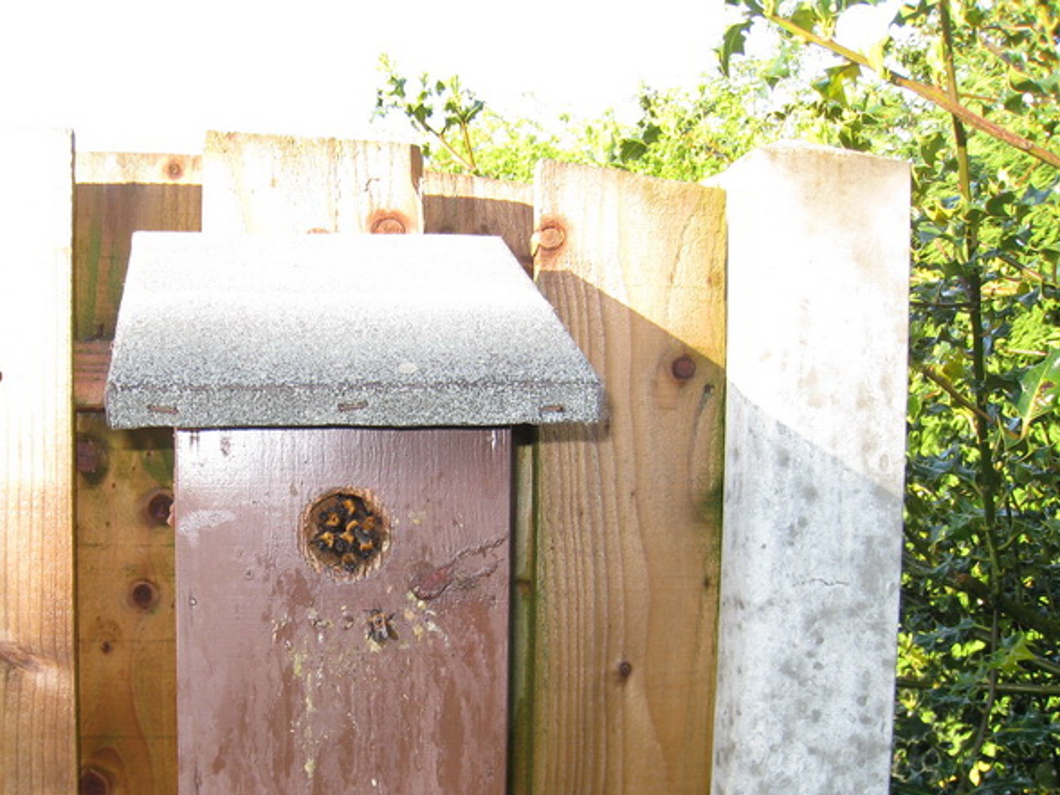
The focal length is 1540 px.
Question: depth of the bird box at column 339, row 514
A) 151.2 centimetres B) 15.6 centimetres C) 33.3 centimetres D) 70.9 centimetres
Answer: D)

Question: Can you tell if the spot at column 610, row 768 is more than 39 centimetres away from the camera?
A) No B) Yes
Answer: B)

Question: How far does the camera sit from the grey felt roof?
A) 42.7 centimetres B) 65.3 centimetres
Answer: B)

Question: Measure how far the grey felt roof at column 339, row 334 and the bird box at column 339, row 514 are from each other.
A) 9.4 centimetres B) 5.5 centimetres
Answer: A)

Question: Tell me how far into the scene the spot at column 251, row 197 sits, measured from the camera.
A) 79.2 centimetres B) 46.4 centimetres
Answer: A)

